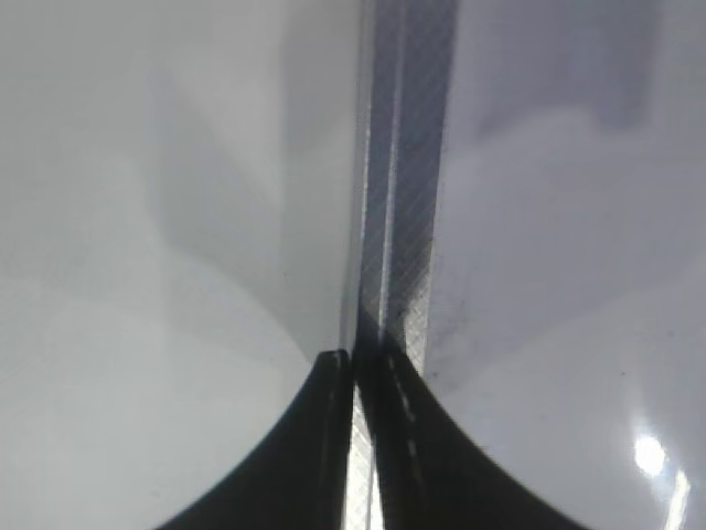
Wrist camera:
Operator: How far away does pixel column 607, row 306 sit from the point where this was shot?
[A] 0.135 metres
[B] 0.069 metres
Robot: [A] 0.135 metres
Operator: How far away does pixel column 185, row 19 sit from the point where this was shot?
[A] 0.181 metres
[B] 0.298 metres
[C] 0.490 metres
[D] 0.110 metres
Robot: [D] 0.110 metres
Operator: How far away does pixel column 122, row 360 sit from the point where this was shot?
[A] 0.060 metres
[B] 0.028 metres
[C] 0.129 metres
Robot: [C] 0.129 metres
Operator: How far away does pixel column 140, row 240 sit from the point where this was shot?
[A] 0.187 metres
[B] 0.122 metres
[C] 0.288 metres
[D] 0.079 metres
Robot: [B] 0.122 metres
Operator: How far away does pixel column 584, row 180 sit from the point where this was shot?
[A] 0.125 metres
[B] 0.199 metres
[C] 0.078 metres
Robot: [A] 0.125 metres
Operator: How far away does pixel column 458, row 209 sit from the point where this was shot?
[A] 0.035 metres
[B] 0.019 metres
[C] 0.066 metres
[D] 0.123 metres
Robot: [D] 0.123 metres
